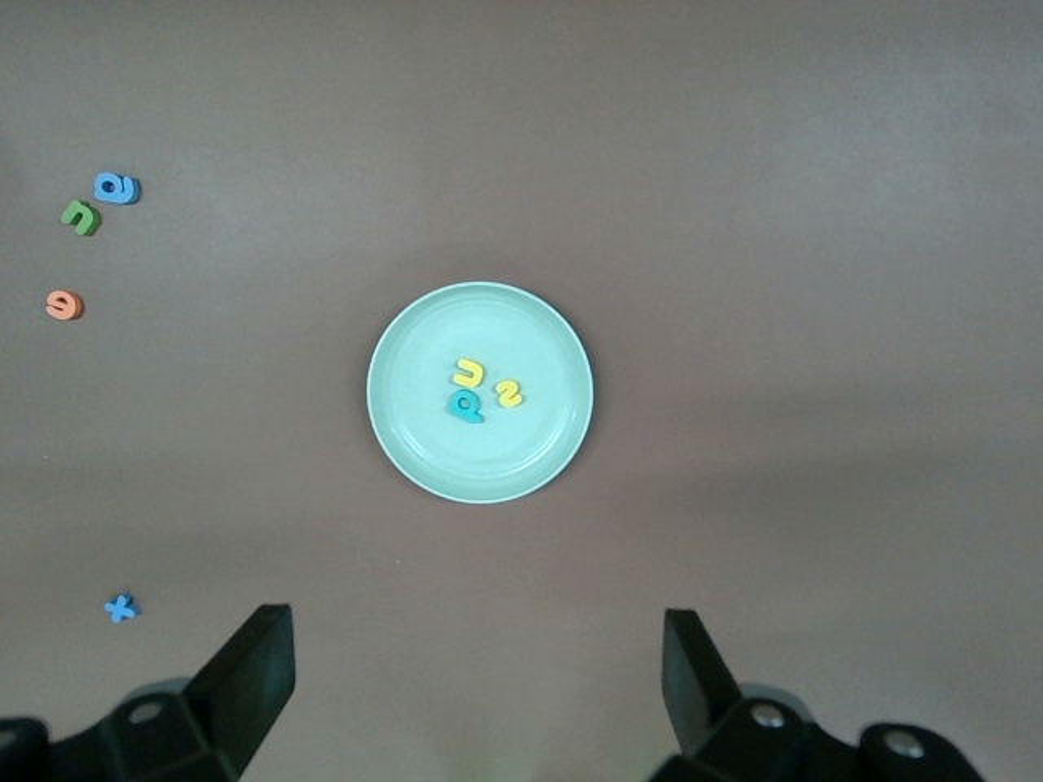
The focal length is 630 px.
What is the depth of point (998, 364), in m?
0.573
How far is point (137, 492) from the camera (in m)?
0.599
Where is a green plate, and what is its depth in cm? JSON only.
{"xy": [409, 439], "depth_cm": 57.6}
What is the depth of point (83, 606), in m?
0.621
